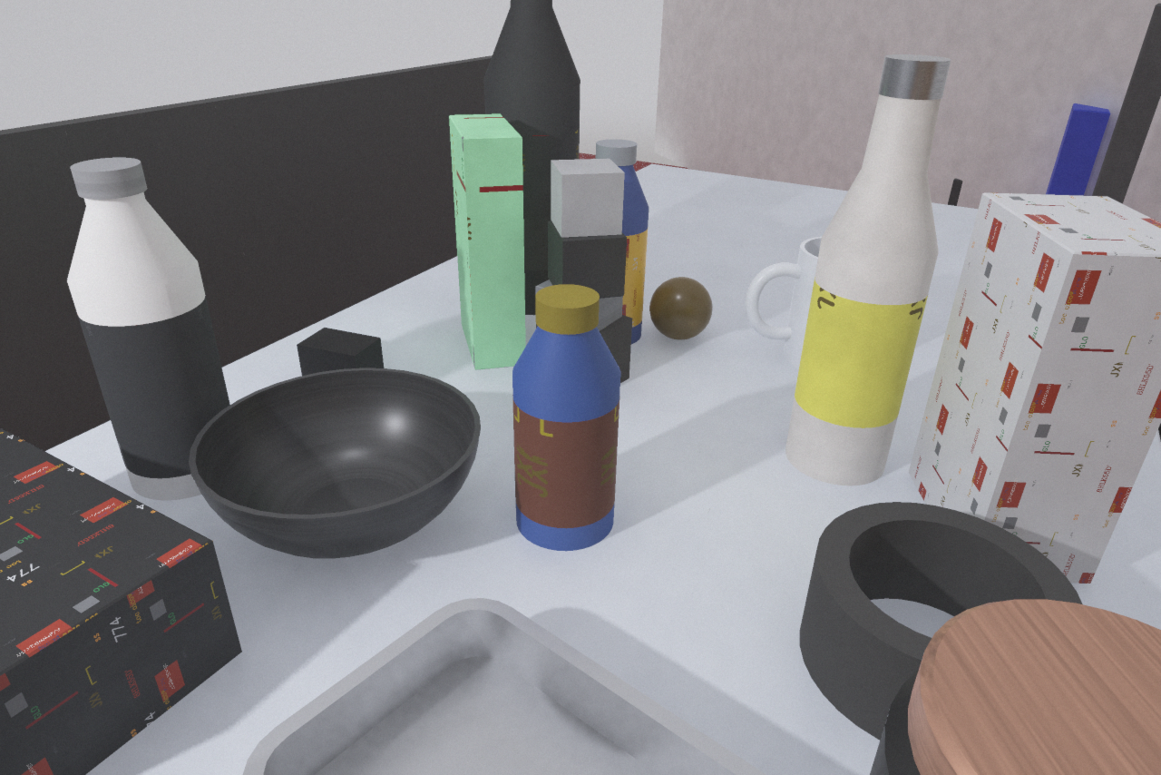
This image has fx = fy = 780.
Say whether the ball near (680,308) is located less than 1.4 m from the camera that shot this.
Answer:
yes
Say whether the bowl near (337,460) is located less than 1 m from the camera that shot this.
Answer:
yes
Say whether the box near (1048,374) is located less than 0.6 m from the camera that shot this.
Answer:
yes
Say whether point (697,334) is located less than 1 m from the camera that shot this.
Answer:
yes
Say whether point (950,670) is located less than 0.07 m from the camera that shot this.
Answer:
no
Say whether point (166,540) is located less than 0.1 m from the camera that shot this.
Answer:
no
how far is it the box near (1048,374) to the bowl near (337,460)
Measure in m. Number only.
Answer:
0.369
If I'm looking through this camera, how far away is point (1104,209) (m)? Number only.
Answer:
0.369
